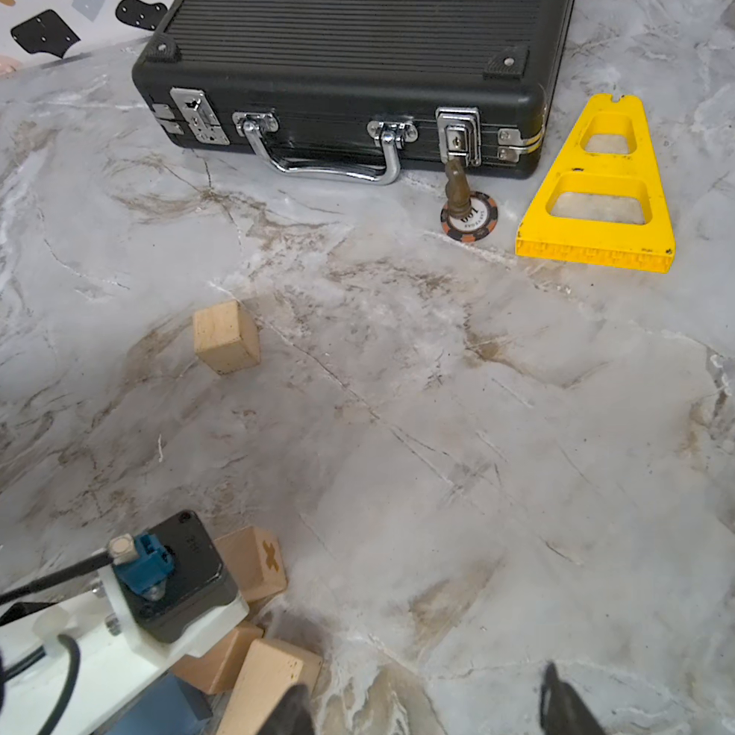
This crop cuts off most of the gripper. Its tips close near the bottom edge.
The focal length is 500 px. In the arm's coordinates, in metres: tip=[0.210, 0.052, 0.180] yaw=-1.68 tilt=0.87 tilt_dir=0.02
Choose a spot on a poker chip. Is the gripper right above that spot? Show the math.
Poker chip: pixel (470, 212)
Going straight down, the gripper lands at: (485, 672)
Error right in the image ≈ 0.000 m
Error up in the image ≈ 0.270 m
Image right, in the arm's axes = (cos(yaw), sin(yaw)) = (cos(-1.68), sin(-1.68)) = (-0.109, -0.994)
Image up, in the arm's axes = (-sin(yaw), cos(yaw)) = (0.994, -0.109)
Move = error right × image right + error up × image up = 0.000 × (-0.109, -0.994) + 0.270 × (0.994, -0.109) = (0.268, -0.029) m
New position = tip + move = (0.210, 0.052) + (0.268, -0.029) = (0.478, 0.023) m
Distance to move = √(0.268² + (-0.029)²) = 0.270 m
Lined up (within 0.02 m)? 0.270 ≥ 0.02, so no
